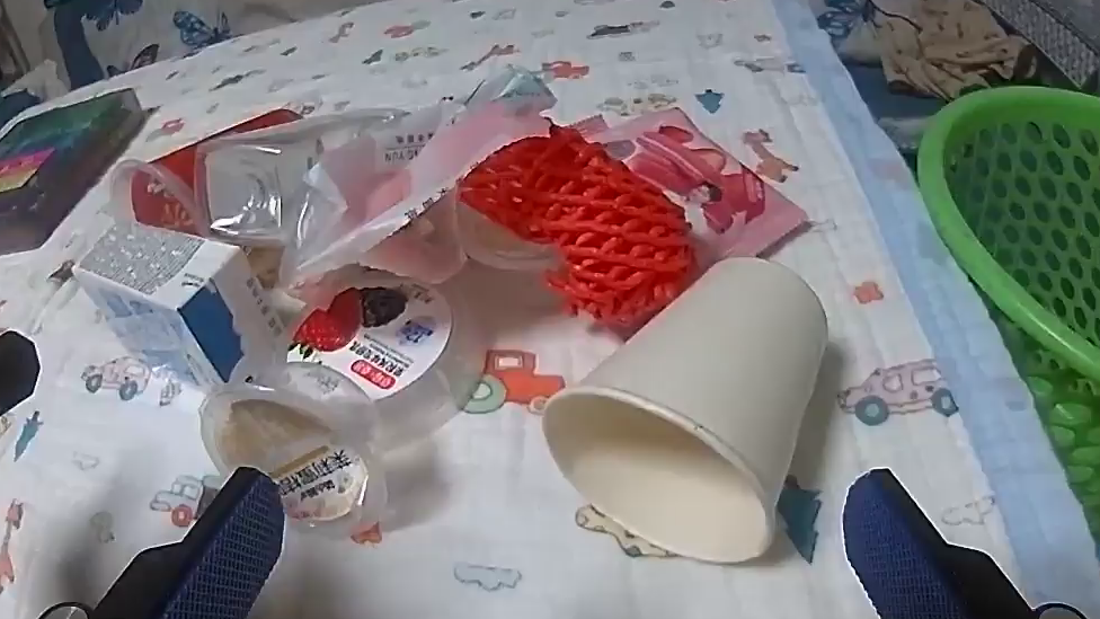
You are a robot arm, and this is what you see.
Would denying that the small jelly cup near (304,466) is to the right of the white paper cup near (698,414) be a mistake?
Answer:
No.
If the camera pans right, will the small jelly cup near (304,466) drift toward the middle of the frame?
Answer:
No.
